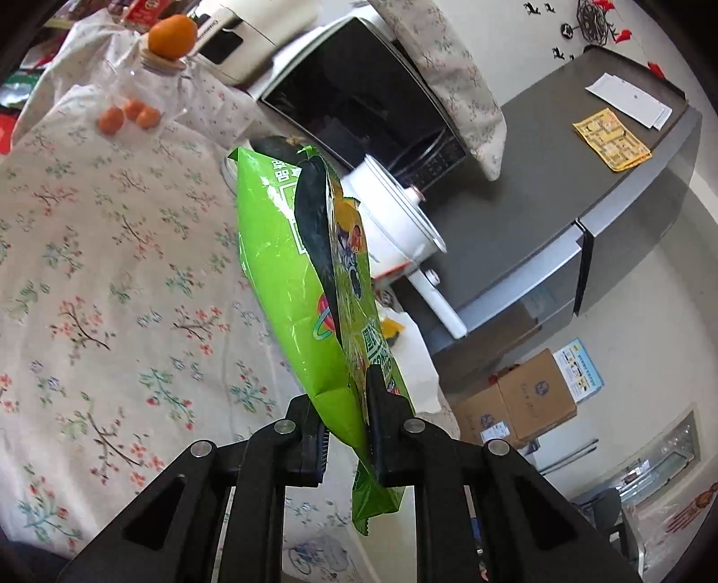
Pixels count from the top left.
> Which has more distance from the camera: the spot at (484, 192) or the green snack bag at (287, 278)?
the spot at (484, 192)
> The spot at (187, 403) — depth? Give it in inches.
6.9 in
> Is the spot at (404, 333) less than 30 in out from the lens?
yes
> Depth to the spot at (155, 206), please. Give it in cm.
24.4 cm
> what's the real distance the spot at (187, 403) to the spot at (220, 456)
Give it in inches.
5.8 in
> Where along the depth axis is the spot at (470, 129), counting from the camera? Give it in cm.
50.5 cm
